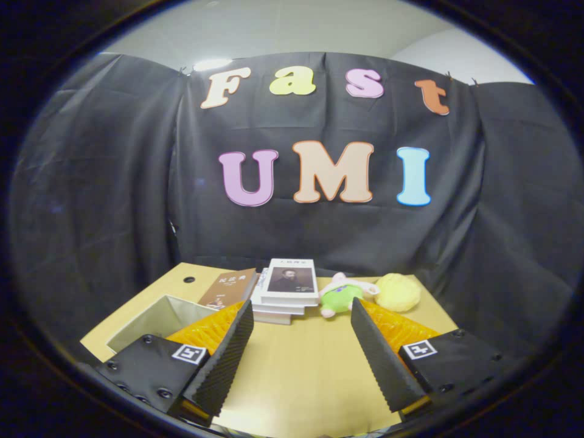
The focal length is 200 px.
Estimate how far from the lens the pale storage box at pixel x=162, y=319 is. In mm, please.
369 mm
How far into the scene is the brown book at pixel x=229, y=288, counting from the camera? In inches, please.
24.7 in
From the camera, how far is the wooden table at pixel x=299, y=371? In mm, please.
331 mm
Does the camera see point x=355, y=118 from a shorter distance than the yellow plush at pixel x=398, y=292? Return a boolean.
false
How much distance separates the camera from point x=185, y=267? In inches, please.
35.2 in
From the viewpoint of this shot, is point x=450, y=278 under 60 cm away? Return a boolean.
false
